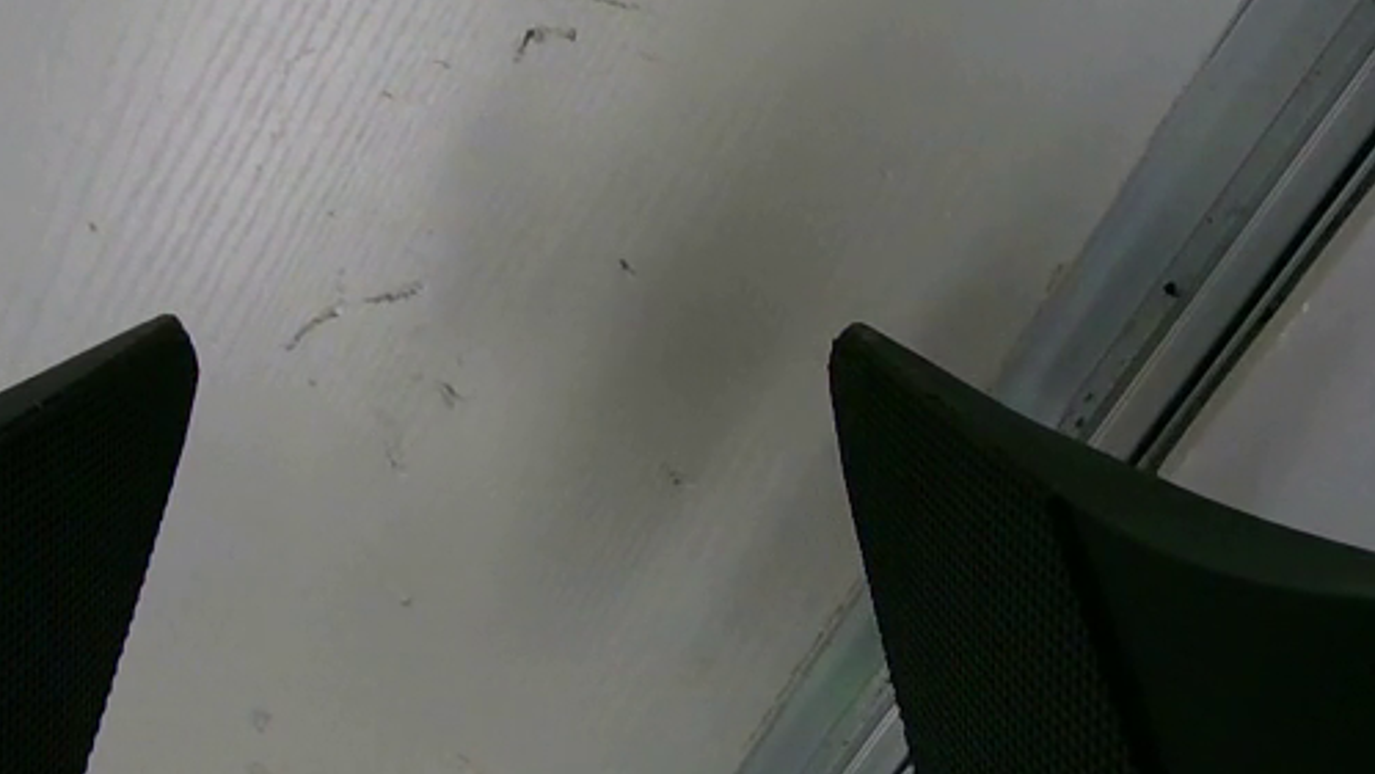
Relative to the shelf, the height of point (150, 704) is zero inches.
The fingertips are four inches off the shelf.
